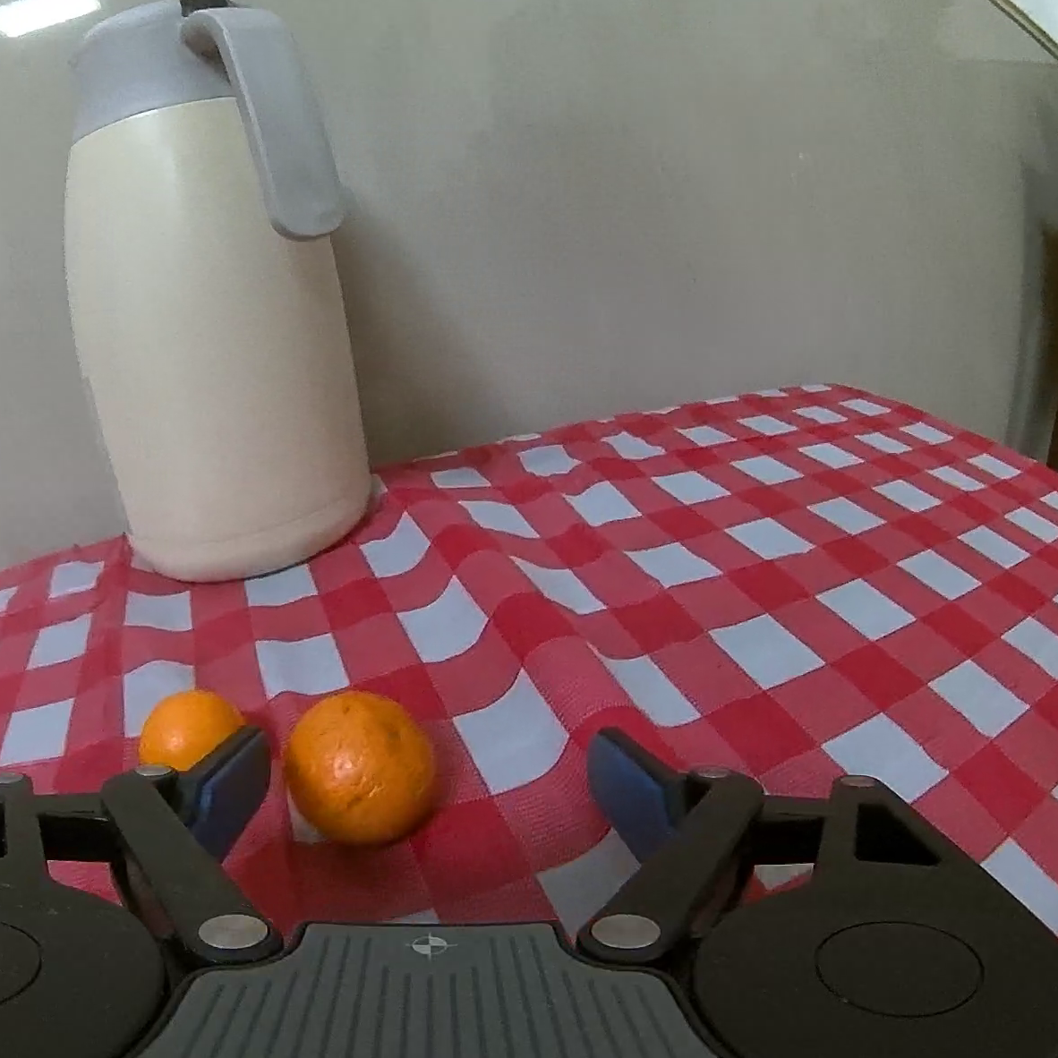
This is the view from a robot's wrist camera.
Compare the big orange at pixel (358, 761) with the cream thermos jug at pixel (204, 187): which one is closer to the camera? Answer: big orange
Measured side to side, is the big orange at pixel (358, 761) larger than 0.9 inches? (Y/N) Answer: Y.
